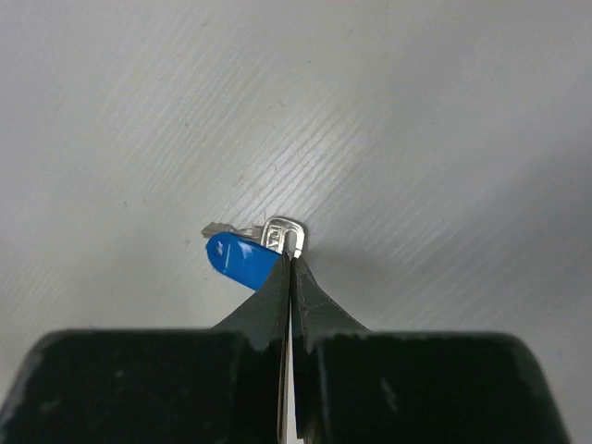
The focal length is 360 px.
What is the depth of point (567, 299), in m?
0.130
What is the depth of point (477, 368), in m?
0.032
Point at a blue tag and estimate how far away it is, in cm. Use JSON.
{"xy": [241, 259], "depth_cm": 16.9}
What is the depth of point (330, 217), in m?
0.157
